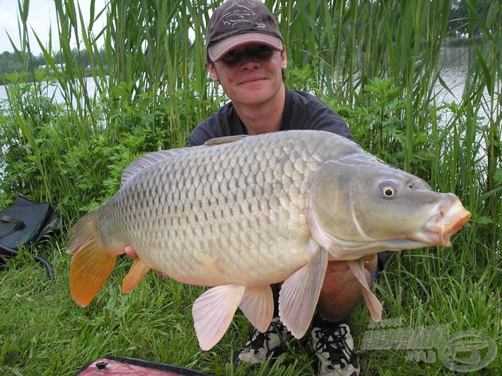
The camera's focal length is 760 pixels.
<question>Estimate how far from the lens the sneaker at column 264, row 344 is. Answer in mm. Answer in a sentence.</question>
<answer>The sneaker at column 264, row 344 has a depth from the camera of 1948 mm.</answer>
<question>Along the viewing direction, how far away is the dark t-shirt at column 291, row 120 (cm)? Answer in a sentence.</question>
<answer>The depth of the dark t-shirt at column 291, row 120 is 206 cm.</answer>
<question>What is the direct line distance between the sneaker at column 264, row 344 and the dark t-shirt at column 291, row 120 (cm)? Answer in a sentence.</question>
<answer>Measured point to point, the sneaker at column 264, row 344 and the dark t-shirt at column 291, row 120 are 60 cm apart.</answer>
